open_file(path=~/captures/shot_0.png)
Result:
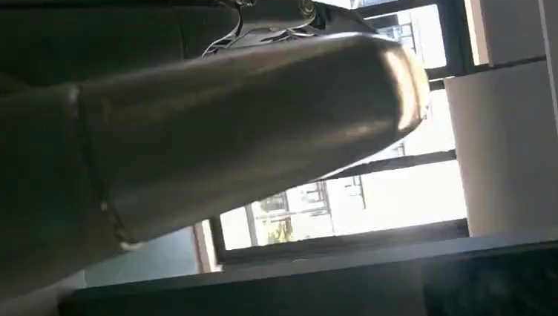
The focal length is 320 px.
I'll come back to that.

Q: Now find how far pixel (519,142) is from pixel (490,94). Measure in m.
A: 0.29
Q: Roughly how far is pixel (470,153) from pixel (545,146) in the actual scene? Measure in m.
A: 0.36
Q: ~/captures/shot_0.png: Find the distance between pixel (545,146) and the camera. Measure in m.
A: 1.56
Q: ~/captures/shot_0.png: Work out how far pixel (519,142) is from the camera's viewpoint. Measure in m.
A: 1.58
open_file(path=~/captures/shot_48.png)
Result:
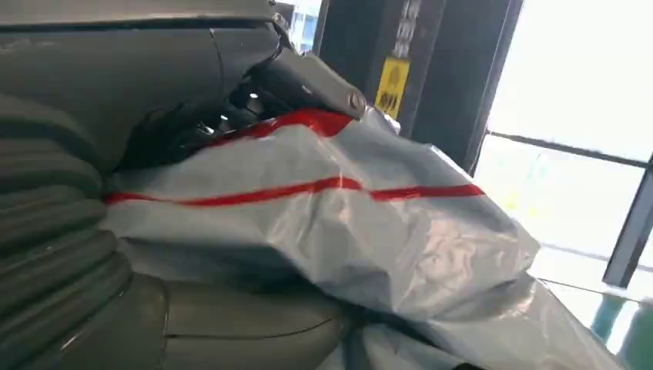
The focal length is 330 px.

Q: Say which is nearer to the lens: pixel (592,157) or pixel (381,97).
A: pixel (381,97)
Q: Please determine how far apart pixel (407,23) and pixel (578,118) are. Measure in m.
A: 1.57
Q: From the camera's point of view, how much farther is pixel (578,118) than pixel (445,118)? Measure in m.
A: 1.17
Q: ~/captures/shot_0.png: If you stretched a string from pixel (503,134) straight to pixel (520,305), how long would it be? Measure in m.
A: 1.61
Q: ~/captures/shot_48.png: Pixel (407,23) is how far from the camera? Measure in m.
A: 0.27
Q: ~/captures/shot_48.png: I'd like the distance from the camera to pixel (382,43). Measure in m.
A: 0.28
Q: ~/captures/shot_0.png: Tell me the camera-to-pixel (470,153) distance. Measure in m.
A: 1.63
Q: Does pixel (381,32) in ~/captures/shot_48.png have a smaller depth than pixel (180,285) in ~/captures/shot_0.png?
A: yes
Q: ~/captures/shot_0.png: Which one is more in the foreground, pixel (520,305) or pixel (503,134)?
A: pixel (520,305)
